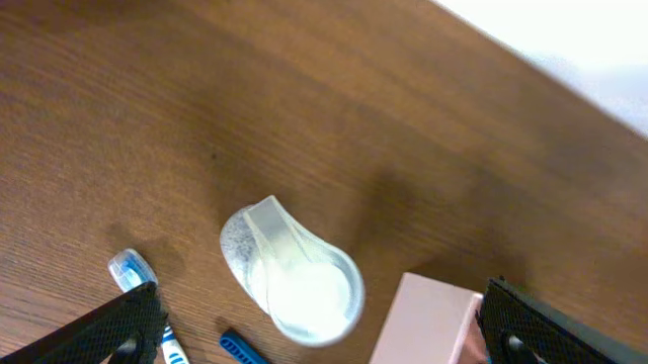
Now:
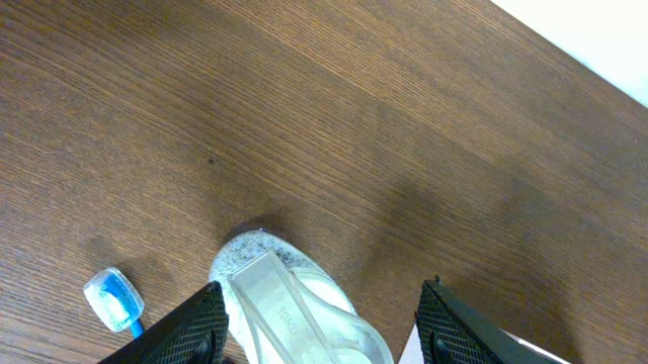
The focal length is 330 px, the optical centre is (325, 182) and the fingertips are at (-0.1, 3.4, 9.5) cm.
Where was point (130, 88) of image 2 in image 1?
[141, 94]
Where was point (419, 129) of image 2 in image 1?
[394, 126]
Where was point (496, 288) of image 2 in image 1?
[468, 264]
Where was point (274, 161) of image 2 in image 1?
[268, 155]
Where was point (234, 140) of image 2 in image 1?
[233, 137]
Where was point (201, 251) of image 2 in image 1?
[206, 234]
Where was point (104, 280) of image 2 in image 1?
[125, 258]
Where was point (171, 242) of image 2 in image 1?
[180, 226]
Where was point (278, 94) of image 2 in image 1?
[270, 97]
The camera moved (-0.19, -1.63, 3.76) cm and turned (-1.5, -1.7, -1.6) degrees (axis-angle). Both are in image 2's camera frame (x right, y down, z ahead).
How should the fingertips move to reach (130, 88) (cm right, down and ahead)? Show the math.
Same point in image 1: (141, 94)
Lens distortion: small
Without the rotation = (141, 94) rotated by (1.5, 1.7, 1.6) degrees = (155, 81)
Disparity in x = 155 - 130 = 25 px
Pixels from centre = 155 - 325 = -170 px
Depth = (focal length * move right - pixels from centre * move ahead) / disparity = (330 * (-0.19) - (-170) * 3.76) / 25 = (-62.7 - (-639.2)) / 25 = 576.5 / 25 = 23.1 cm
Right of the camera ≈ -13.9 cm
Down from the camera ≈ -6.7 cm
Offset = (right, down, depth) - fingertips = (-13.9, -6.7, 23.1) - (-0.1, 3.4, 9.5) = (-13.8, -10.1, 13.6) cm
Between the fingers? no
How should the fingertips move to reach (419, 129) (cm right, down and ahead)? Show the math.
Same point in image 1: (394, 126)
Lens distortion: small
Without the rotation = (394, 126) rotated by (1.5, 1.7, 1.6) degrees = (406, 119)
Disparity in x = 406 - 419 = -13 px
Pixels from centre = 406 - 325 = 81 px
Depth = (focal length * move right - pixels from centre * move ahead) / disparity = (330 * (-0.19) - 81 * 3.76) / (-13) = (-62.7 - 304.56) / (-13) = -367.26 / (-13) = 28.3 cm
Right of the camera = (x - centre x) * depth / focal length = (419 - 325) * 28.3 / 330 = 8.1 cm
Down from the camera = (y - centre y) * depth / focal length = (129 - 182) * 28.3 / 330 = -4.5 cm
Offset = (right, down, depth) - fingertips = (8.1, -4.5, 28.3) - (-0.1, 3.4, 9.5) = (8.2, -7.9, 18.8) cm
Between the fingers? no
